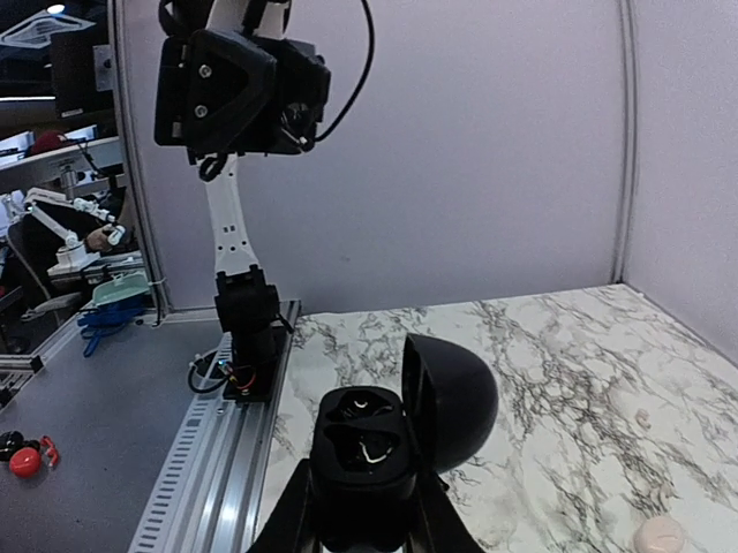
Depth estimate for the spot at pixel column 416, row 116, please. Use a full sentence. From where the picture was taken, the spot at pixel column 416, row 116 is about 26.9 in away.
checking depth order, the spot at pixel column 435, row 528 or the spot at pixel column 484, row 62 nearer the camera? Use a full sentence. Between the spot at pixel column 435, row 528 and the spot at pixel column 484, row 62, the one closer to the camera is the spot at pixel column 435, row 528.
Using depth, how far is the spot at pixel column 682, row 392 from the spot at pixel column 484, row 62? Use a full sentence. A straight line from the spot at pixel column 682, row 392 to the spot at pixel column 484, row 62 would be 25.5 in long.
What is the depth value of the spot at pixel column 554, row 51? Use a full sentence. The spot at pixel column 554, row 51 sits 25.2 in from the camera.
Compute the depth of the spot at pixel column 400, row 499 in camera coordinates. Use a full sentence. The picture puts the spot at pixel column 400, row 499 at a depth of 2.8 in.
